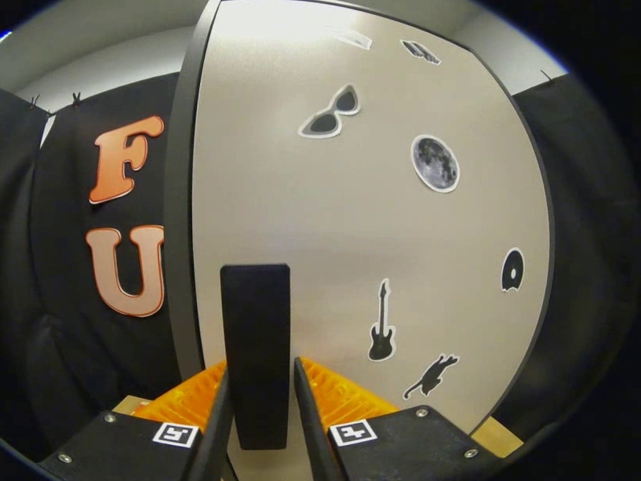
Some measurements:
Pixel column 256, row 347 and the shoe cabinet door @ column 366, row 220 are ten centimetres apart.
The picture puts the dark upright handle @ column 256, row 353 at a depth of ten centimetres.
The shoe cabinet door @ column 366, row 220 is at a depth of fifteen centimetres.
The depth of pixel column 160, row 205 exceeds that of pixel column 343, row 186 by forty-two centimetres.
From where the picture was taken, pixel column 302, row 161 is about fourteen centimetres away.
